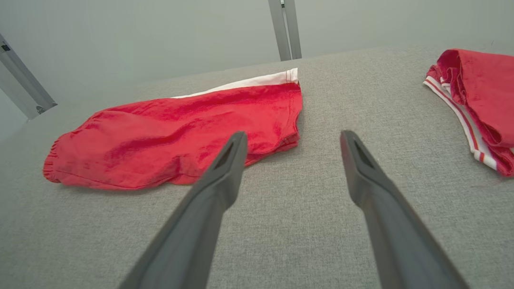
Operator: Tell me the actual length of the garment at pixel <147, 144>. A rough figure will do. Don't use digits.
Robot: Three hundred thirteen millimetres
